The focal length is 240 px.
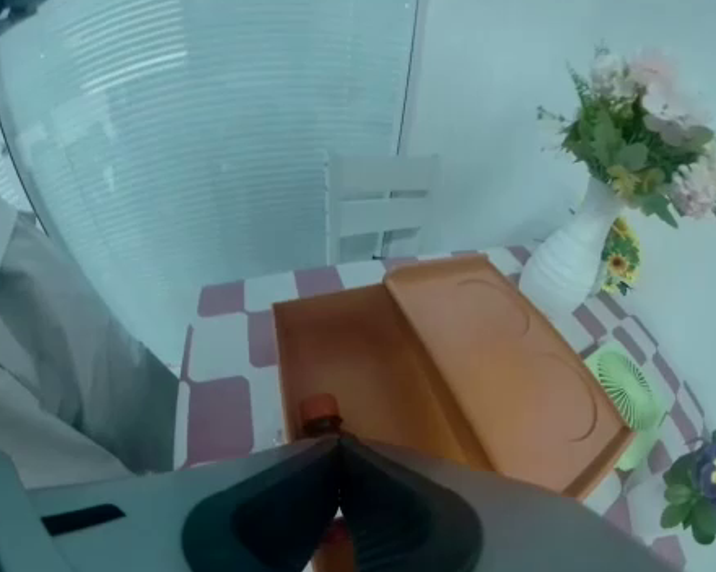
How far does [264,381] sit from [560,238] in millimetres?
402

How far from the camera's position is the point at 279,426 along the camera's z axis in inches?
7.44

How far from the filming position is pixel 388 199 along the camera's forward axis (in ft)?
2.27

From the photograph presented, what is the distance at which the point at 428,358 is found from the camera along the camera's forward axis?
19.6cm

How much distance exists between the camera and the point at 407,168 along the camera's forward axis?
0.67m

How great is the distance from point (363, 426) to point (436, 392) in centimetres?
7.2

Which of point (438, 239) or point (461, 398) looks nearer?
point (461, 398)

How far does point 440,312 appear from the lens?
22.2 centimetres

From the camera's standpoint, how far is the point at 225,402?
19.8 cm

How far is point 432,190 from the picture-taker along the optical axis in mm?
734

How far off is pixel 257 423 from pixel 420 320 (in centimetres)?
17.3

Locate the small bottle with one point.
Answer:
(318, 421)

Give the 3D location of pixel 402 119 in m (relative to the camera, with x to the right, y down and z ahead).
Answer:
(0.128, -0.467, 0.626)

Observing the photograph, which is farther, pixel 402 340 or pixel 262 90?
pixel 262 90

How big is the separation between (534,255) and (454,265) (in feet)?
0.55

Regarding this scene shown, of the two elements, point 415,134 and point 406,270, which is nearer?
point 406,270

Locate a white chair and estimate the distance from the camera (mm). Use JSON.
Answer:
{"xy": [379, 208], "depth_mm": 692}

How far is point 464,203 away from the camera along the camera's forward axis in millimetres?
768

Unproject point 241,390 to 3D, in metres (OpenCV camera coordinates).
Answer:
(-0.113, 0.100, 0.209)
